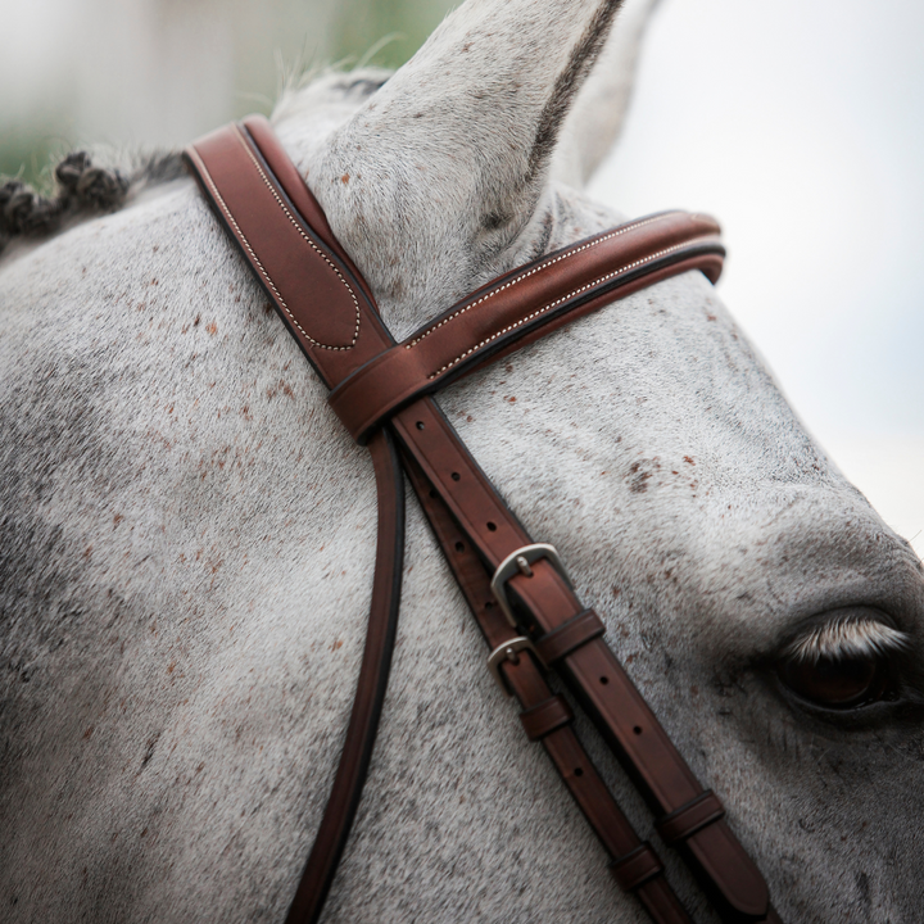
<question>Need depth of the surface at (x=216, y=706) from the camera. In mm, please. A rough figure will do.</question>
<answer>Looks like 289 millimeters.</answer>
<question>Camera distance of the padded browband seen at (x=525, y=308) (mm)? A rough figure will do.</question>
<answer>Approximately 311 millimeters.</answer>
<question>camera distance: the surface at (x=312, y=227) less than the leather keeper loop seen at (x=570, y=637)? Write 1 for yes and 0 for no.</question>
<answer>0</answer>
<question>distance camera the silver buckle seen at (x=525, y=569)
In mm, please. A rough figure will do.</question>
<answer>Somewhere near 277 millimeters.</answer>
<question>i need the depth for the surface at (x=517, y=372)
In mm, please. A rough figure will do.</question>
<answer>It's roughly 313 millimeters from the lens.</answer>
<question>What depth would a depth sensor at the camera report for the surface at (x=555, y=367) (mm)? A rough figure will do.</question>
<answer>311 millimeters from the camera.</answer>
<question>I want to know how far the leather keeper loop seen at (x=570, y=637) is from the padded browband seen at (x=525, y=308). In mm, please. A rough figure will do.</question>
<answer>Somewhere around 118 millimeters.</answer>
